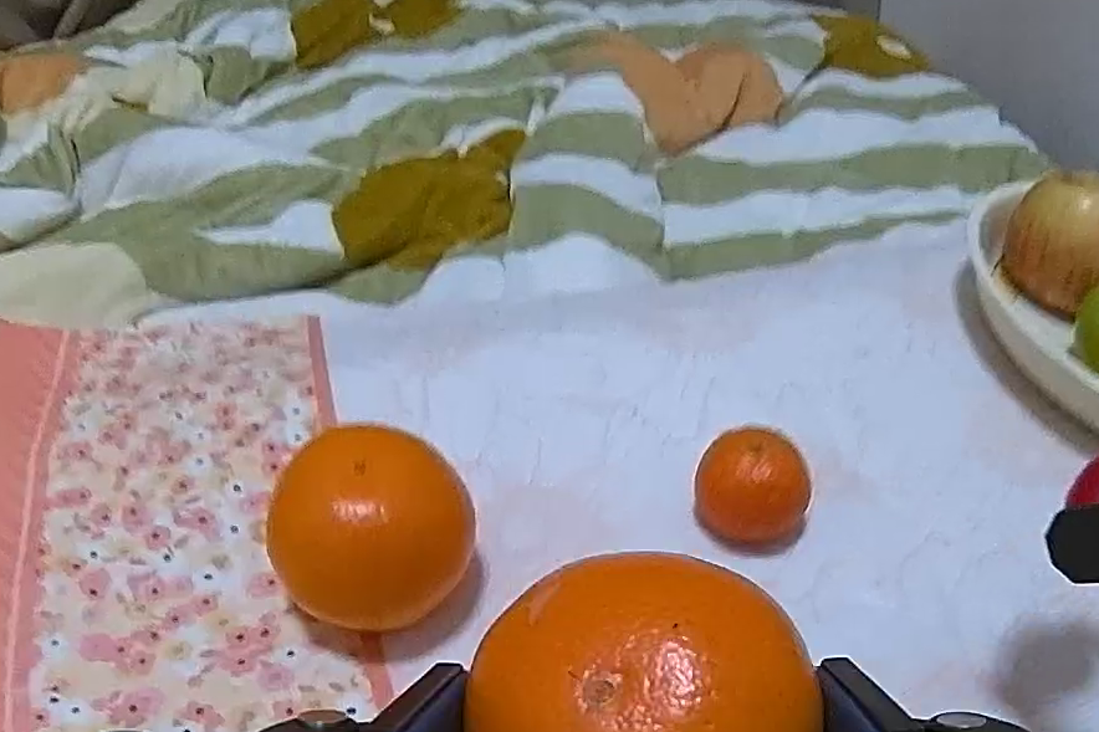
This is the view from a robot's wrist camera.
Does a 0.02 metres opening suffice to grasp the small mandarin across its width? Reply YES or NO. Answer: NO
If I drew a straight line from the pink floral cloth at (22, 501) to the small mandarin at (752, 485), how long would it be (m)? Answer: 0.248 metres or so.
